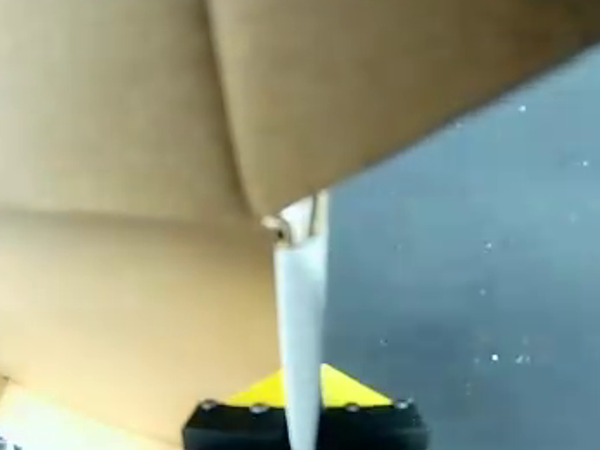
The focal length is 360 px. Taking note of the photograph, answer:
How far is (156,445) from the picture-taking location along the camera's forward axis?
0.15m

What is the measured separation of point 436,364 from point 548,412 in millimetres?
62

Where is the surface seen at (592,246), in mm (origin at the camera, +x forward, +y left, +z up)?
(136, -144, -11)

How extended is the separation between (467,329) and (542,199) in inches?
3.17

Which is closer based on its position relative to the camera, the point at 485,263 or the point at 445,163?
the point at 485,263

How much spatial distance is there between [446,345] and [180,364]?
0.12m

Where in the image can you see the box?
[71, 42]

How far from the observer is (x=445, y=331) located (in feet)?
0.54

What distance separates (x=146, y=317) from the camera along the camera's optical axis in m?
0.11

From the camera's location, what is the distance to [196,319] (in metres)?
0.11

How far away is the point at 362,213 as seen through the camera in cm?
22.6

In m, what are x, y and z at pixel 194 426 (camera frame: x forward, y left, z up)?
(0.067, 0.023, -0.043)

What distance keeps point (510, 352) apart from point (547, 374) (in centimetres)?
2.2

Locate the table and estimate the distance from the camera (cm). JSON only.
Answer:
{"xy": [554, 232], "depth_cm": 15.2}

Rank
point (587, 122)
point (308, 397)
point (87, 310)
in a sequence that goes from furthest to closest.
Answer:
point (587, 122)
point (87, 310)
point (308, 397)

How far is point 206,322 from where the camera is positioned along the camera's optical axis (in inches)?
4.16

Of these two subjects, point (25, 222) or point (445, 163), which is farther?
point (445, 163)

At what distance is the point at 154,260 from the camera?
0.319 ft

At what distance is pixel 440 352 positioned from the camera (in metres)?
0.16
